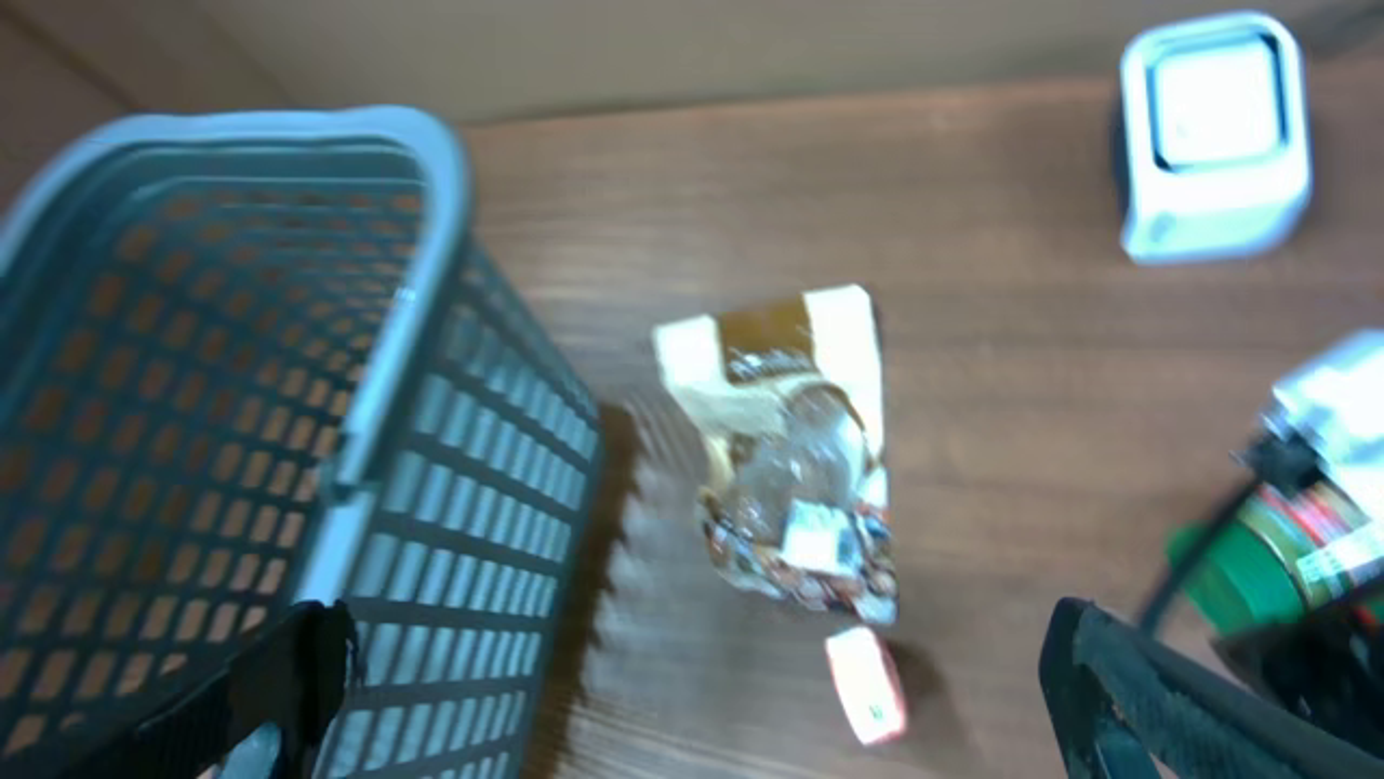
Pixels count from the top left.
Question: what length is the packet at (770, 375)
Tell me briefly.
Answer: Probably 20.7 centimetres.

Question: Could you tell me the width of the packet at (770, 375)? Tell me briefly.
Answer: Close to 12.3 centimetres.

